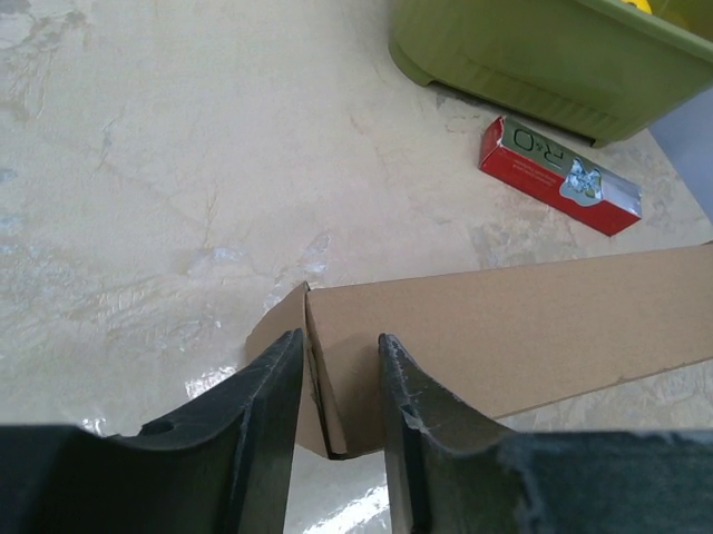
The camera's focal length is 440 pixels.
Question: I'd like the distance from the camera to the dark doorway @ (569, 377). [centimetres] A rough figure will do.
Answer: not in frame

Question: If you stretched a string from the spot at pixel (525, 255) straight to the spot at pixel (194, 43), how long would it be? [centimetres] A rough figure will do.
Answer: 39

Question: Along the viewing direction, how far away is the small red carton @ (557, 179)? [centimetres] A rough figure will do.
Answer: 45

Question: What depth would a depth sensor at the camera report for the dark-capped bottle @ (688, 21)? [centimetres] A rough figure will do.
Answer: can't see any dark-capped bottle

